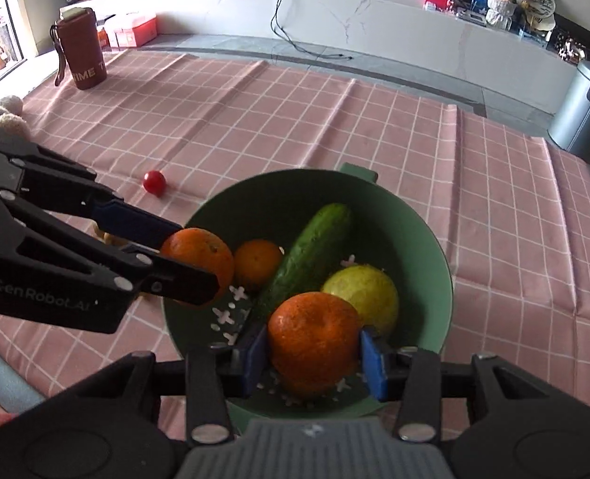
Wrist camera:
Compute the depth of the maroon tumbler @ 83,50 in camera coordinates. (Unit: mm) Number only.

496

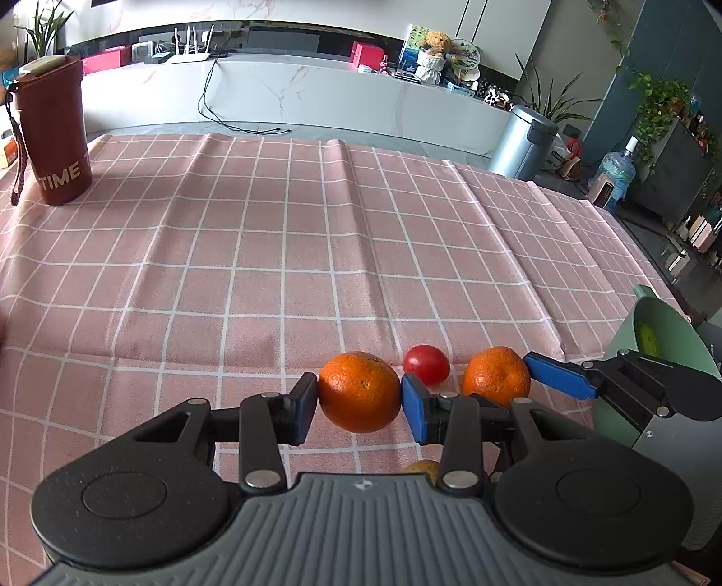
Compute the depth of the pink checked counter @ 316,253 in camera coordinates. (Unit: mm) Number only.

271

